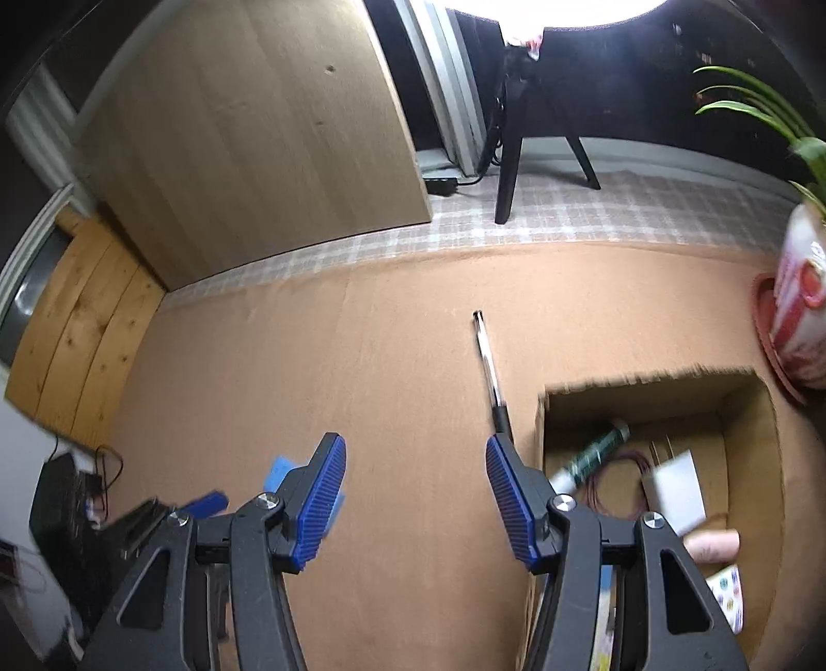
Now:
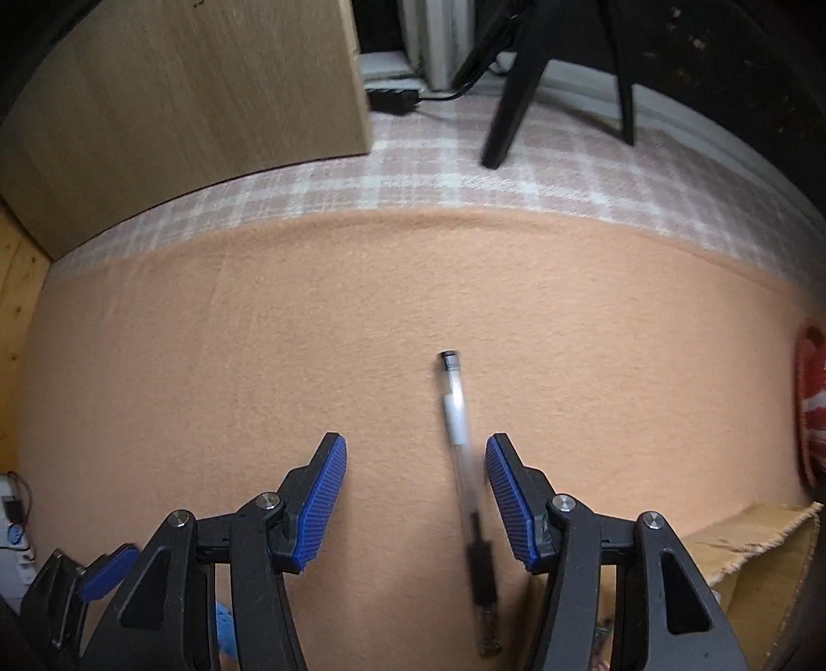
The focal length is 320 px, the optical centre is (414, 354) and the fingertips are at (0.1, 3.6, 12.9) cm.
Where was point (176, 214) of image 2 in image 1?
[304, 257]
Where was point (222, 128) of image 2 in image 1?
[338, 203]
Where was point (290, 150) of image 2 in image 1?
[383, 219]
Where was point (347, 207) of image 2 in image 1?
[422, 252]
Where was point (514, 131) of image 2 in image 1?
[511, 191]
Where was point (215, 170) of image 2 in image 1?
[332, 230]
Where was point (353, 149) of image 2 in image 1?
[422, 218]
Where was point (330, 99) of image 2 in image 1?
[404, 185]
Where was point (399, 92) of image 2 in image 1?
[445, 180]
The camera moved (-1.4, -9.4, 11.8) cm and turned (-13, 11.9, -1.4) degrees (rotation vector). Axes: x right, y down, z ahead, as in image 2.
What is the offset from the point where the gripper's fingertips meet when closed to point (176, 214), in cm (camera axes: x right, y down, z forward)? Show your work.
Match in image 1: (304, 257)
Lens distortion: too large to triangulate
Depth by eye ≈ 19.9 cm
Right of the camera ≈ -20.7 cm
Down from the camera ≈ -12.1 cm
Offset = (right, down, depth) - fingertips = (-20.7, -12.1, 19.9) - (0.1, 3.6, 12.9) = (-20.8, -15.7, 7.0) cm
Would closing now pinch that exact spot? no
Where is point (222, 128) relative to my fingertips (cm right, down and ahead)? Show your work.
Match in image 1: (338, 203)
Lens distortion: too large to triangulate
Depth by eye ≈ 15.1 cm
Right of the camera ≈ -13.5 cm
Down from the camera ≈ -15.9 cm
Offset = (right, down, depth) - fingertips = (-13.5, -15.9, 15.1) - (0.1, 3.6, 12.9) = (-13.6, -19.5, 2.2) cm
Would closing now pinch that exact spot? no
